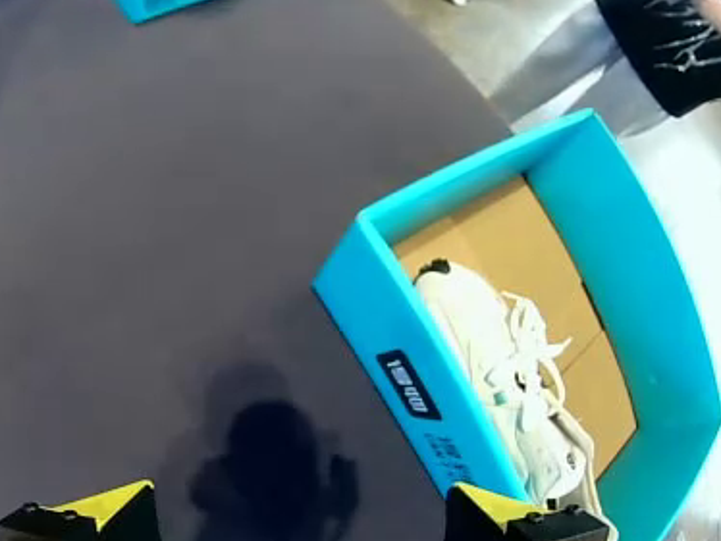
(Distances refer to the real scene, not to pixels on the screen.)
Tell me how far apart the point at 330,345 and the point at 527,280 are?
225mm

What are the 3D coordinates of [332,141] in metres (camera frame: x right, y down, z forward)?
(-0.025, -0.133, 0.400)

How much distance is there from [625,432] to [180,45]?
71.3 centimetres

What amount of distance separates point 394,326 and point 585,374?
297 mm

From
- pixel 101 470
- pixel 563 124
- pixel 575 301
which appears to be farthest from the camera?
pixel 575 301

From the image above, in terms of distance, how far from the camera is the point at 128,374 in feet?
0.93

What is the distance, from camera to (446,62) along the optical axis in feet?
1.62

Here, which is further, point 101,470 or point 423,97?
point 423,97

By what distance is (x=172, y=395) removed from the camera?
0.29m

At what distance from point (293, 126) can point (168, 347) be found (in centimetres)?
24.7

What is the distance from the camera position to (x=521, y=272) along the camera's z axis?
0.41 m

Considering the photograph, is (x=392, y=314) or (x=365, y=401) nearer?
(x=392, y=314)

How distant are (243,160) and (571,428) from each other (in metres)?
0.37

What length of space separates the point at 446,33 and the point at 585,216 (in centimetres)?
175.6

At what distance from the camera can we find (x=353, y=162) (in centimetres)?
39.9

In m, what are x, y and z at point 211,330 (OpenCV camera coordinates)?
(-0.122, 0.047, 0.314)

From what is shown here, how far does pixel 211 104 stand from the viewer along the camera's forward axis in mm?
378

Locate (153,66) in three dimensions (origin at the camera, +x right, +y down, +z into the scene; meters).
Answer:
(-0.219, -0.244, 0.376)

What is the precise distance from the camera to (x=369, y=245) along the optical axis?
22.3 centimetres

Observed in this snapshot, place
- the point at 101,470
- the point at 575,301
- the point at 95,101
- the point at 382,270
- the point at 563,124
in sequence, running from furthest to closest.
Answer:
1. the point at 575,301
2. the point at 95,101
3. the point at 563,124
4. the point at 101,470
5. the point at 382,270

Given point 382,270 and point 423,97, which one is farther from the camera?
point 423,97

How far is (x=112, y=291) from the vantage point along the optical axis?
0.982ft

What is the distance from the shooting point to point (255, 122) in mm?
384
